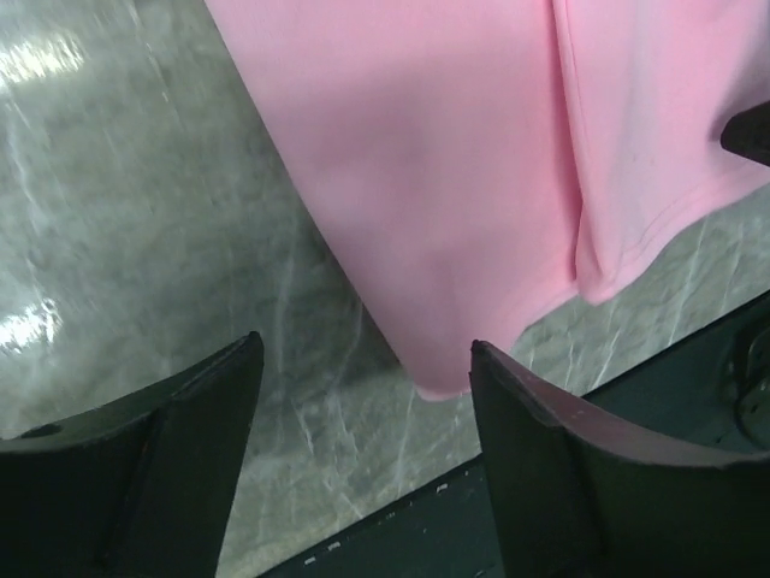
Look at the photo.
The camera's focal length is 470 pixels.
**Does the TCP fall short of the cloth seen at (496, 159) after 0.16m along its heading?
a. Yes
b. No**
b

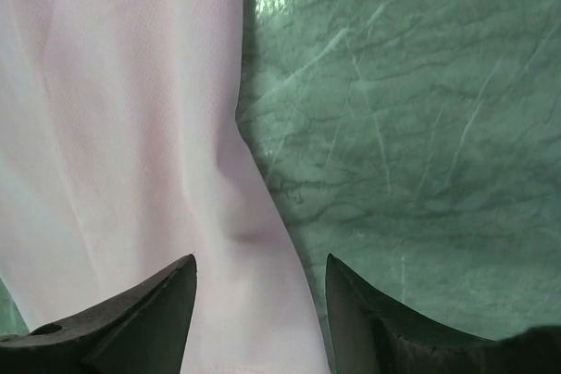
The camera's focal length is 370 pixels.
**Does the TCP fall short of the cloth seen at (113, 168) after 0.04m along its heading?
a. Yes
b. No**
a

